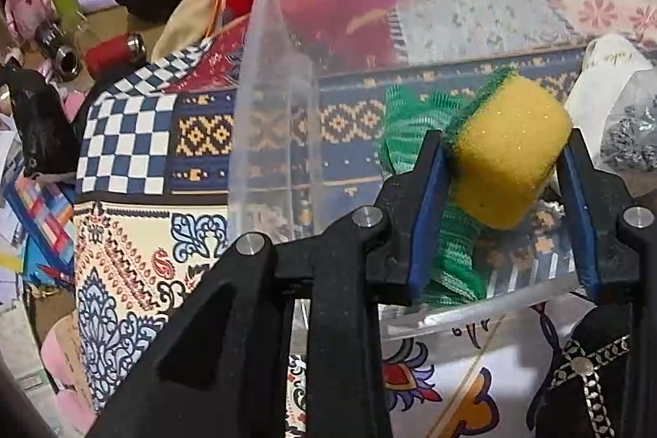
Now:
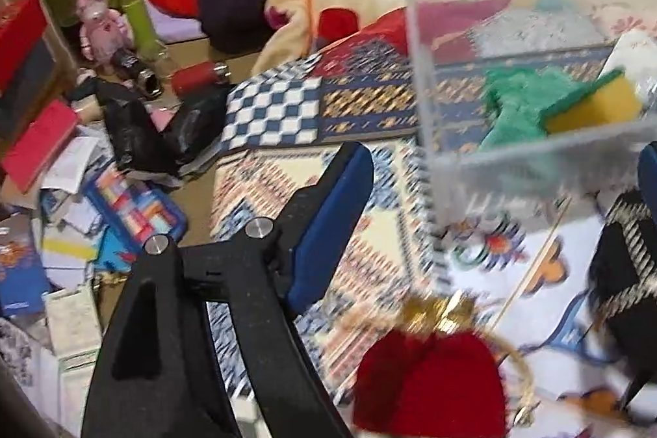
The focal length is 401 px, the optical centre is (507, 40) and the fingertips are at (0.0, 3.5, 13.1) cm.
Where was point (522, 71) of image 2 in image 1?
[437, 100]
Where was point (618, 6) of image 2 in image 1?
out of view
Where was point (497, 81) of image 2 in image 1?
[396, 120]
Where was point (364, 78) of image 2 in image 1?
[232, 95]
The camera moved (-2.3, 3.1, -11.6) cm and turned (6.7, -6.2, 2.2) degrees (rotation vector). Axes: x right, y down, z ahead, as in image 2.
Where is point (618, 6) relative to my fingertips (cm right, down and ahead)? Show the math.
Match in image 1: out of view, so can't triangulate
Depth by eye ≈ 36.1 cm
Right of the camera ≈ 10.4 cm
Down from the camera ≈ -3.2 cm
From the fingertips = (right, down, depth) − fingertips = (10.4, -3.2, 36.1) − (0.0, 3.5, 13.1) = (10.4, -6.7, 23.0) cm
If I closed now, would that point be between the fingertips? no
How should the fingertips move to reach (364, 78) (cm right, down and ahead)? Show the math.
Match in image 1: (232, 95)
Lens distortion: too large to triangulate
Depth by eye ≈ 32.3 cm
Right of the camera ≈ -12.1 cm
Down from the camera ≈ 3.2 cm
From the fingertips = (right, down, depth) − fingertips = (-12.1, 3.2, 32.3) − (0.0, 3.5, 13.1) = (-12.1, -0.3, 19.2) cm
If I closed now, would that point be between the fingertips? no
